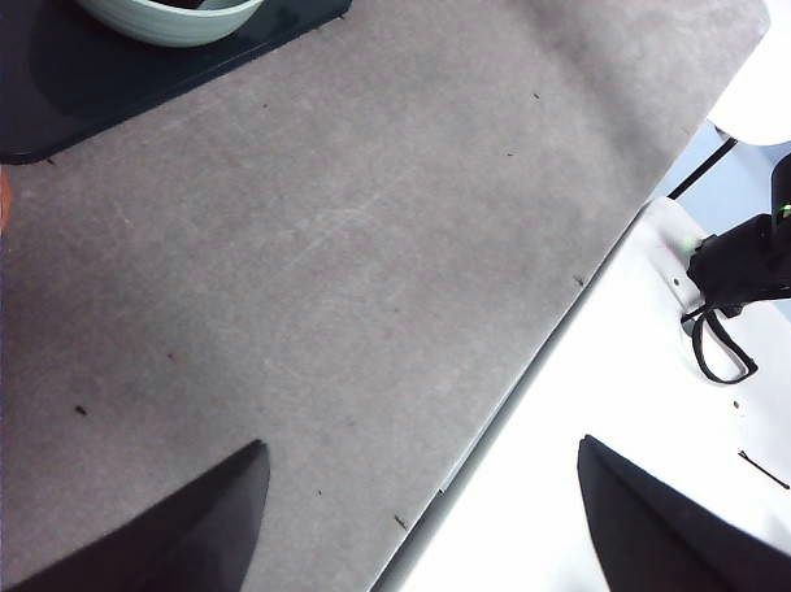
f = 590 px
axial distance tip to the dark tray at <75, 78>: 21.6 cm
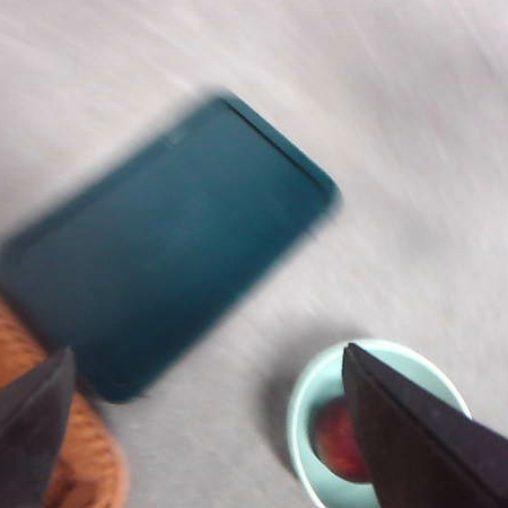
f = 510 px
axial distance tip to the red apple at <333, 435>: 16.2 cm
